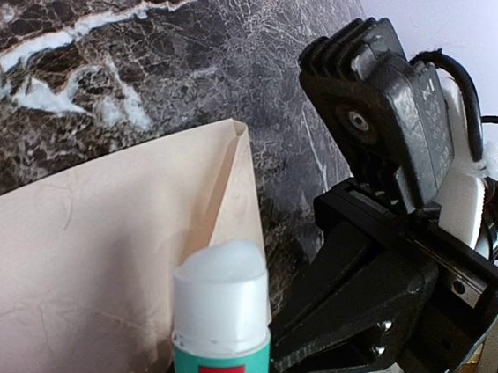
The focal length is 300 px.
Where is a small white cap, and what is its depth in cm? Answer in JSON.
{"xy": [220, 281], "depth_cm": 5.7}
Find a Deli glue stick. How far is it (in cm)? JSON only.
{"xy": [220, 338], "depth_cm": 5.7}
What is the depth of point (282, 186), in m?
0.152
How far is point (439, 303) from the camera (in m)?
0.093
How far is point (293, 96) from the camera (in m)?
0.171
